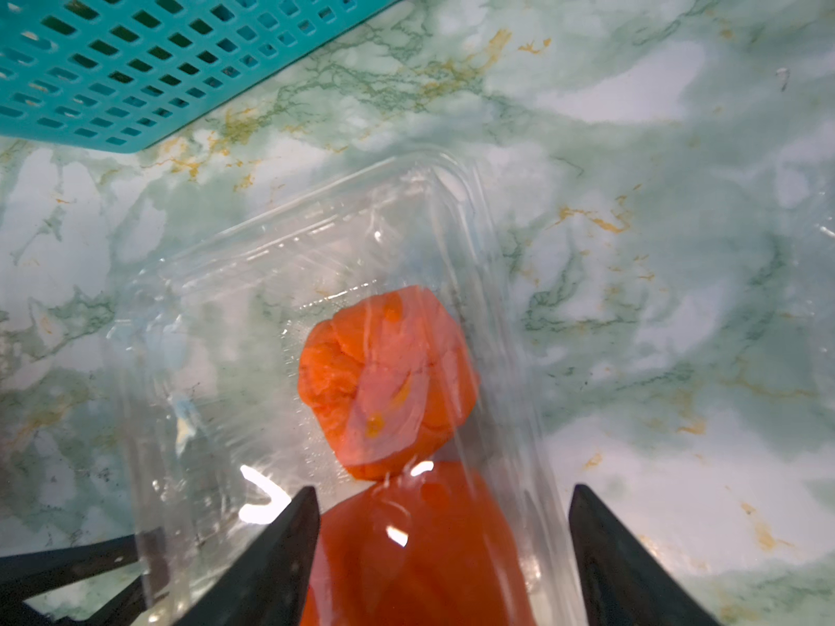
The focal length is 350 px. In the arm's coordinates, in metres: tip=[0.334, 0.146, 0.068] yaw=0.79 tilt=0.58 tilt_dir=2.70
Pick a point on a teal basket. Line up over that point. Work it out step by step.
Teal basket: at (96, 74)
Going straight down, the gripper lands at: (440, 494)
Offset right in the picture ≈ -0.148 m
Offset up in the picture ≈ 0.142 m
Picture right, in the arm's axes = (cos(yaw), sin(yaw)) = (cos(0.79), sin(0.79)) = (0.704, 0.710)
Picture up, in the arm's axes = (-sin(yaw), cos(yaw)) = (-0.710, 0.704)
Move = offset right × picture right + offset up × picture up = -0.148 × (0.704, 0.710) + 0.142 × (-0.710, 0.704) = (-0.205, -0.005) m
New position = tip + move = (0.334, 0.146) + (-0.205, -0.005) = (0.129, 0.141) m
Length of the move = √((-0.205)² + (-0.005)²) = 0.205 m
Lined up before the move (within 0.02 m)? 0.205 ≥ 0.02, so no
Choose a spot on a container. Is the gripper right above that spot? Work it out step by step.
Container: at (218, 314)
Going straight down, the gripper lands at: (440, 494)
Offset right in the picture ≈ -0.133 m
Offset up in the picture ≈ 0.053 m
Picture right, in the arm's axes = (cos(yaw), sin(yaw)) = (cos(0.79), sin(0.79)) = (0.704, 0.710)
Picture up, in the arm's axes = (-sin(yaw), cos(yaw)) = (-0.710, 0.704)
Move = offset right × picture right + offset up × picture up = -0.133 × (0.704, 0.710) + 0.053 × (-0.710, 0.704) = (-0.131, -0.057) m
New position = tip + move = (0.334, 0.146) + (-0.131, -0.057) = (0.203, 0.089) m
Length of the move = √((-0.131)² + (-0.057)²) = 0.143 m
Lined up (within 0.02 m)? 0.143 ≥ 0.02, so no
